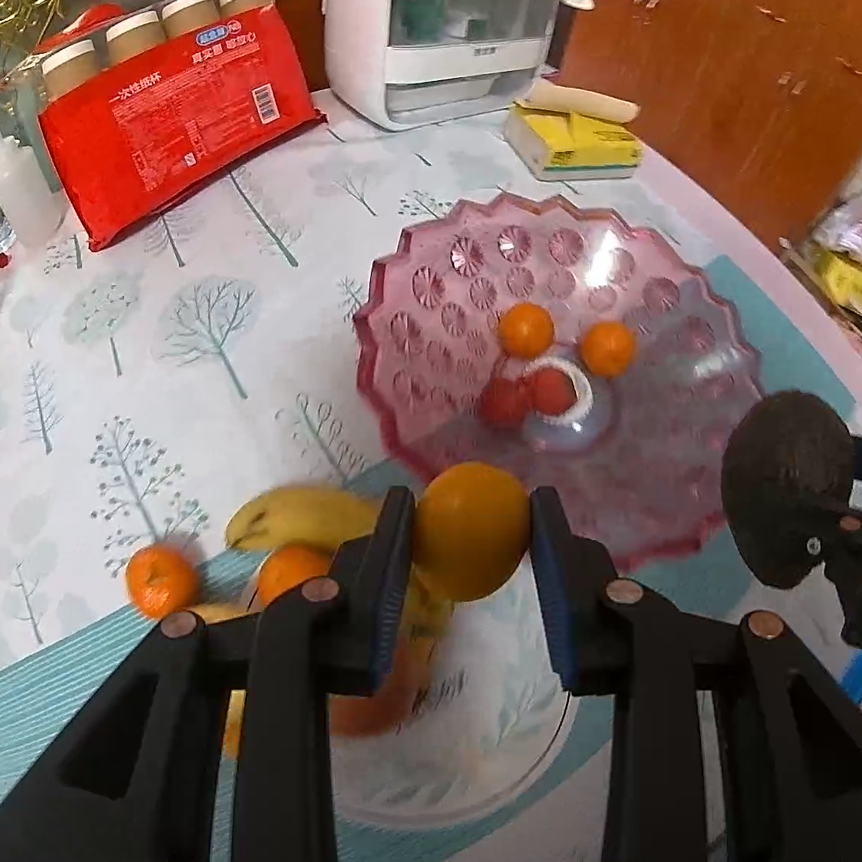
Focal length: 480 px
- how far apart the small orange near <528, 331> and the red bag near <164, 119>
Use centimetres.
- Approximately 37.9 centimetres
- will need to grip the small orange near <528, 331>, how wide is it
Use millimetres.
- Approximately 40 millimetres
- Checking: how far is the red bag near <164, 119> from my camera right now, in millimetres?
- Approximately 321 millimetres
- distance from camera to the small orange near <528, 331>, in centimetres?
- Approximately 32.0 centimetres
